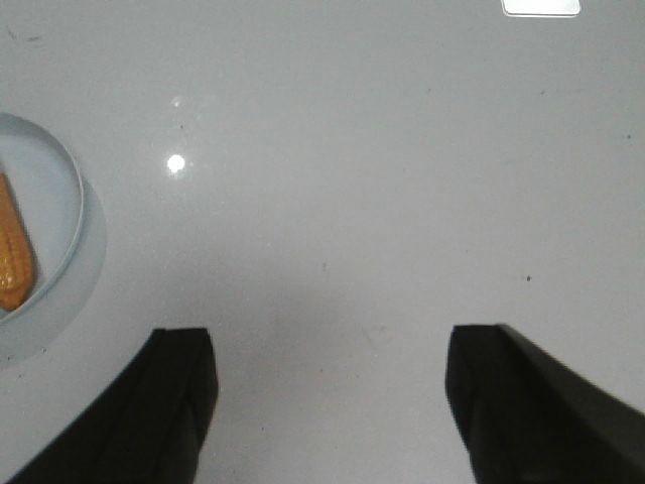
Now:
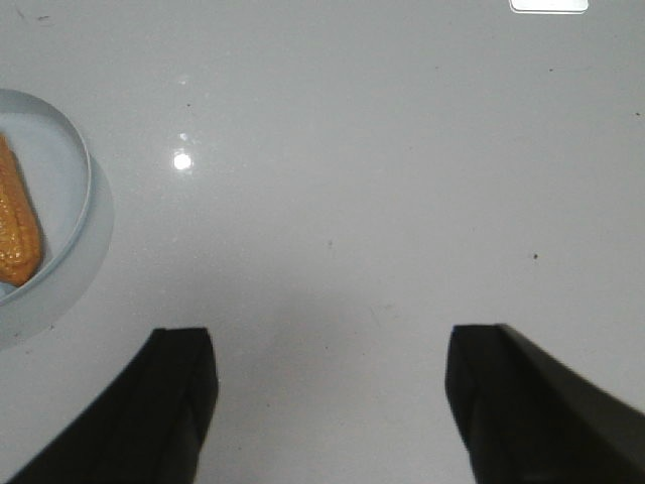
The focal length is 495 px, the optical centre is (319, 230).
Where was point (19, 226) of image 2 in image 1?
[11, 251]
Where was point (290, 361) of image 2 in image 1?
[282, 382]
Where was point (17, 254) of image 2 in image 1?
[9, 279]
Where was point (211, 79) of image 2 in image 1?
[201, 98]
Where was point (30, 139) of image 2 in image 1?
[22, 161]
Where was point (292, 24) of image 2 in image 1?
[282, 43]
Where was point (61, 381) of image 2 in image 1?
[55, 405]
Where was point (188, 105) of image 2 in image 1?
[179, 125]
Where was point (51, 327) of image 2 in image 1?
[44, 351]
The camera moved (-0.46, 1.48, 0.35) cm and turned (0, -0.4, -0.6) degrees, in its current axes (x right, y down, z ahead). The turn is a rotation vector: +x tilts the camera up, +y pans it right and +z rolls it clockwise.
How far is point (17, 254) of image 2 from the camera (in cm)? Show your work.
Same point in image 1: (9, 279)
Lens distortion: small
Without the rotation = (9, 279) rotated by (0, 0.4, 0.6) degrees = (13, 276)
Disparity in y = 276 − 254 = 22 px
Pixels from centre = 276 − 230 = 46 px
Depth = (focal length × move down − pixels from centre × move ahead) / disparity = (495 × 1.48 − 46 × 0.35) / 22 = (732.6 − 16.1) / 22 = 716.5 / 22 = 32.6 cm
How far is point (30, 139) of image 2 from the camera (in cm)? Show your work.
Same point in image 1: (22, 161)
Lens distortion: small
Without the rotation = (22, 161) rotated by (0, 0.4, 0.6) degrees = (27, 158)
Disparity in y = 158 − 139 = 19 px
Pixels from centre = 158 − 230 = -72 px
Depth = (focal length × move down − pixels from centre × move ahead) / disparity = (495 × 1.48 − (-72) × 0.35) / 19 = (732.6 − (-25.2)) / 19 = 757.8 / 19 = 39.9 cm
